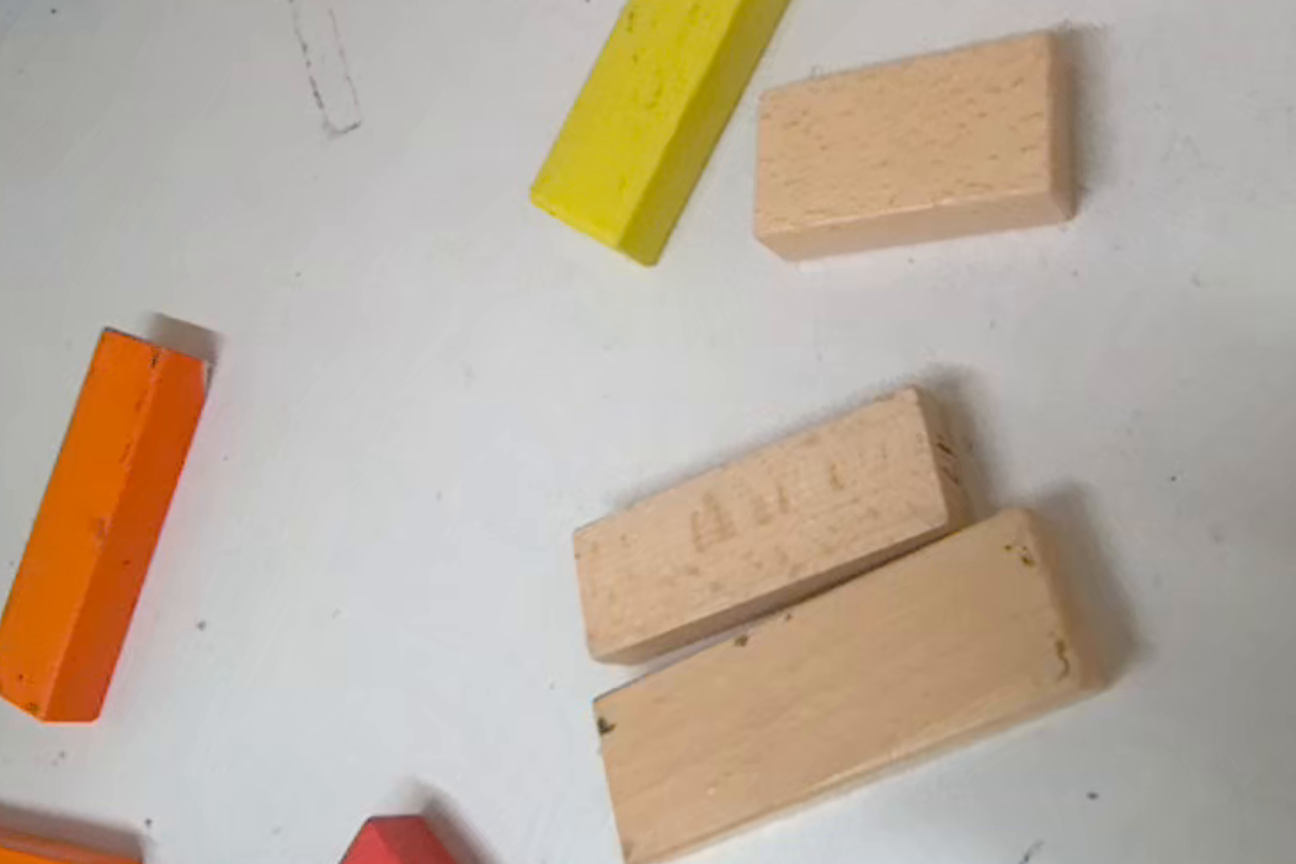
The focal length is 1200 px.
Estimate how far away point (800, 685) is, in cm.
20.5
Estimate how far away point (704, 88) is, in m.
0.249
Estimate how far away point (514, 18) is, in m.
0.291
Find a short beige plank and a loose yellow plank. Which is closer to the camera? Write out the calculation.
Short beige plank: at (918, 139), depth ≈ 21.9 cm
Loose yellow plank: at (685, 36), depth ≈ 25.0 cm
Compare the depths: 21.9 < 25.0
Closer: short beige plank
